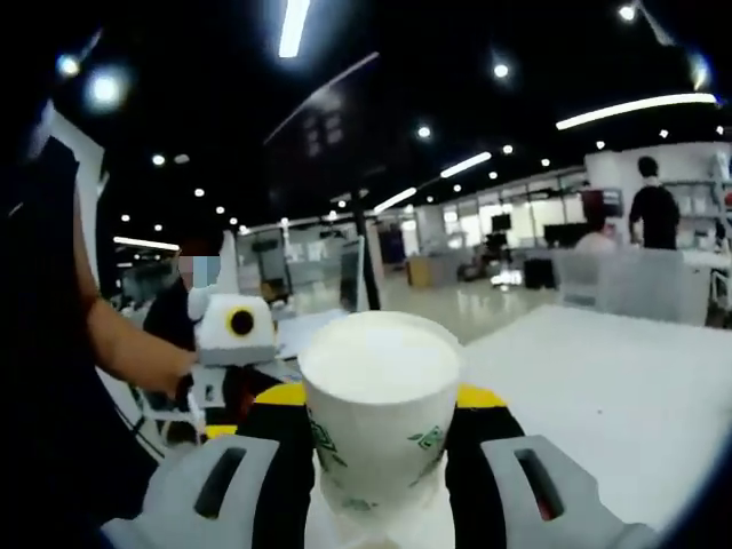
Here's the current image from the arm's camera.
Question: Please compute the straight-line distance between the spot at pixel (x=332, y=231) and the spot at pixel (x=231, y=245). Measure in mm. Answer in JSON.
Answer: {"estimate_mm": 3103}

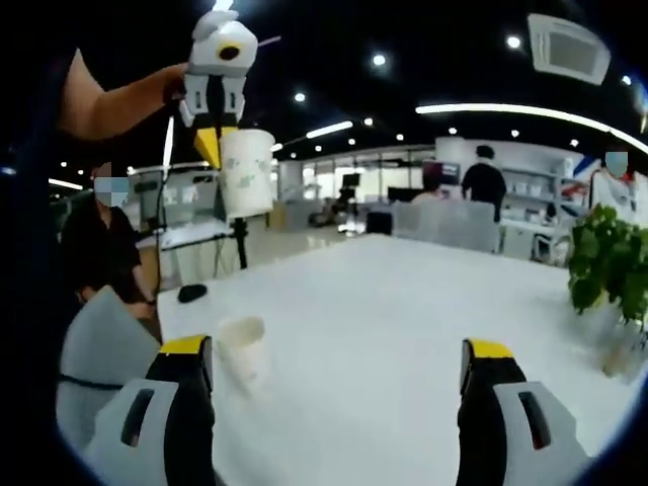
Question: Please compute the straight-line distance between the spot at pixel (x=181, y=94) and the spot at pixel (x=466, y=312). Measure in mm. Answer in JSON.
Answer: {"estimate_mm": 653}

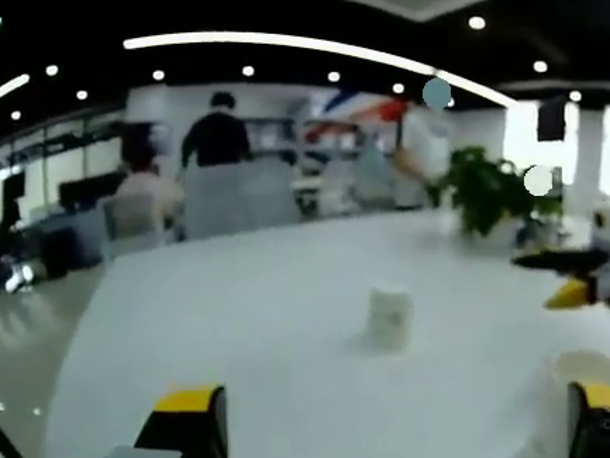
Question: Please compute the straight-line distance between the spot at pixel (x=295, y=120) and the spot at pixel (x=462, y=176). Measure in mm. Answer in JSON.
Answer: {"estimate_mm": 4919}

